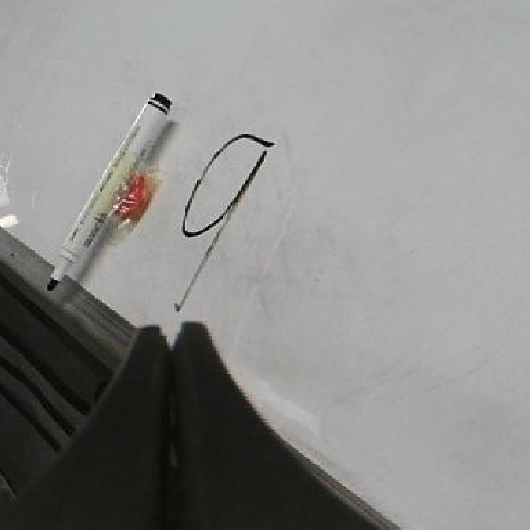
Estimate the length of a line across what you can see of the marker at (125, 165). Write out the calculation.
Real span ≈ 13.9 cm
Opposite edges: (50, 290), (166, 98)
Span in the image = √((166 - 50)² + (290 - 98)²) = 224 px
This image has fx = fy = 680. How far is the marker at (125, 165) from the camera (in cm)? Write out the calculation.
Depth = focal length × real span / span in the image = 680 × 13.9 / 224 = 42.2 cm
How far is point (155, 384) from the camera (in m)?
0.090
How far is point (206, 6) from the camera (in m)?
0.469
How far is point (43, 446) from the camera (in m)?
0.624
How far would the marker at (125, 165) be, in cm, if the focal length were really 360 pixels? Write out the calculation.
Depth = focal length × real span / span in the image = 360 × 13.9 / 224 = 22.3 cm
